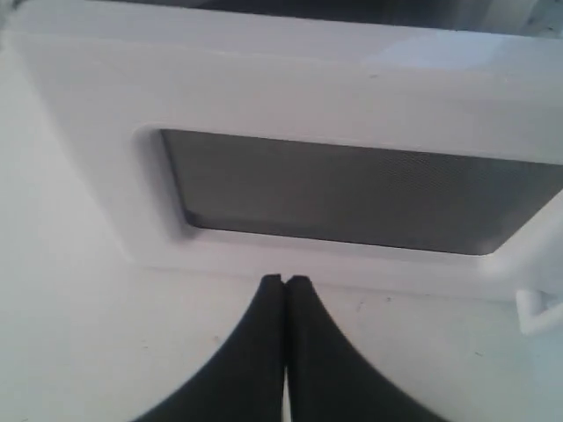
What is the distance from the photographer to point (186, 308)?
0.370 metres

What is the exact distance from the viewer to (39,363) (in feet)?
1.122

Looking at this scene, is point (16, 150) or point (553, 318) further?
point (16, 150)

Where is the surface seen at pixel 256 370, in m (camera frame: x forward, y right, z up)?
(0.073, -0.004, -0.030)

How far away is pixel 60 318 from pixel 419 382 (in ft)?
0.965

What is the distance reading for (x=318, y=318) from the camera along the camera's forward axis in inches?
3.62

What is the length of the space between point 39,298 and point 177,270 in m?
0.116

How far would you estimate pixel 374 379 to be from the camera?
71 millimetres

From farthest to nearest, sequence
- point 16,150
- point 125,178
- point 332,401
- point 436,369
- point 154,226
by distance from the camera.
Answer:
point 16,150, point 436,369, point 154,226, point 125,178, point 332,401

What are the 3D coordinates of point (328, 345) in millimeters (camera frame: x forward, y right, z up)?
(81, 9, -29)

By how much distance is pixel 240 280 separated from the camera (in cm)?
38.6

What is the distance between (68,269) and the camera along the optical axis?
388mm

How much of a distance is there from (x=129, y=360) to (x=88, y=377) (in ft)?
0.103

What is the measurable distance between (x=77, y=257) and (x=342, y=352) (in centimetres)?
37.2

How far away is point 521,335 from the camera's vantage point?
1.185ft

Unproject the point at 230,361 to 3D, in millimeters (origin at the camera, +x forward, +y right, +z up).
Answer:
(76, -9, -30)

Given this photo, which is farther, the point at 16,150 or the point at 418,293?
the point at 16,150

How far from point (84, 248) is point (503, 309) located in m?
0.376

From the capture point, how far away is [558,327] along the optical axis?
363 millimetres

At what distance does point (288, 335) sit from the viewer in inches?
3.64

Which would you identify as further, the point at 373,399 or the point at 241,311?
the point at 241,311

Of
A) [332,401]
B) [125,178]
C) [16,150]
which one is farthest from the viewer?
[16,150]

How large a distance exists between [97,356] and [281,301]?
305mm
